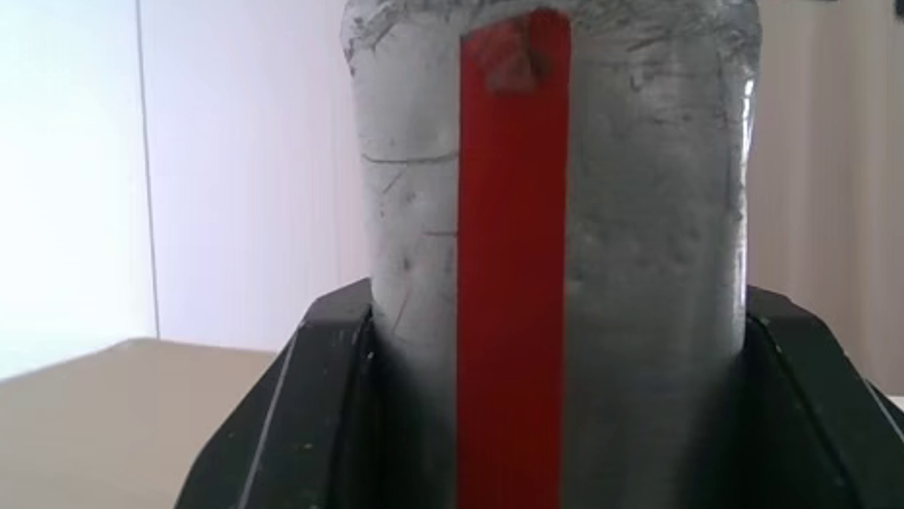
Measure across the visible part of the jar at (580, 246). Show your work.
True size: about 3.6 cm
Edges: (370, 246), (744, 246)
Apparent size = 744 - 370 = 374 px
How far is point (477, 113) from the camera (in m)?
0.065
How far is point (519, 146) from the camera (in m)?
0.065
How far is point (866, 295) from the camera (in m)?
0.867
